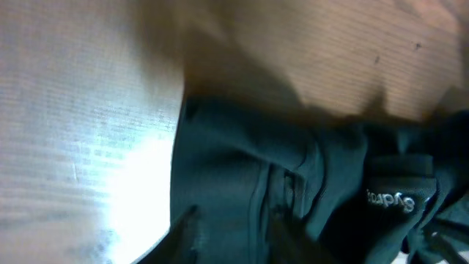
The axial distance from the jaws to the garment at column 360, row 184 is 9 cm.
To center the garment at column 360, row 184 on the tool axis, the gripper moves 11 cm right and 6 cm down.
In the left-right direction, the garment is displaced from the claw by 11 cm right.
